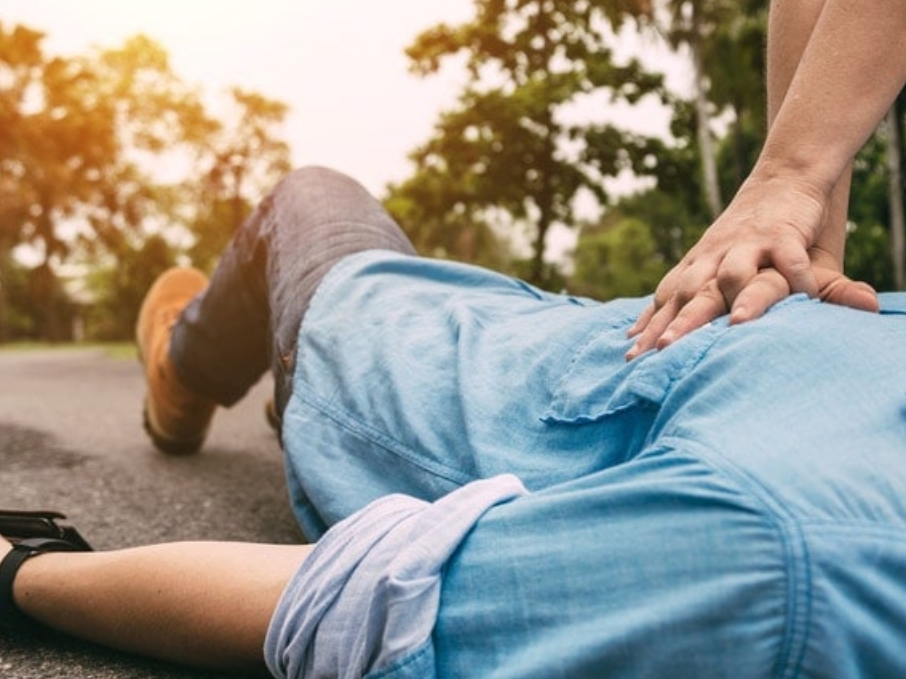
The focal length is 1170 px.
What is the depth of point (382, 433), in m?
0.881
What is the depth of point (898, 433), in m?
0.659
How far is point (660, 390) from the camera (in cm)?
73.1
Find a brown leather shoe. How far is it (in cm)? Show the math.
Location: (160, 381)
Edges: (165, 272), (174, 454)
Size in the image = √((174 - 165)² + (454 - 272)²) = 182 px
Actual size ≈ 24.4 cm
Distance from the camera = focal length × actual size / size in the image = 1170 × 24.4 / 182 = 156.9 cm
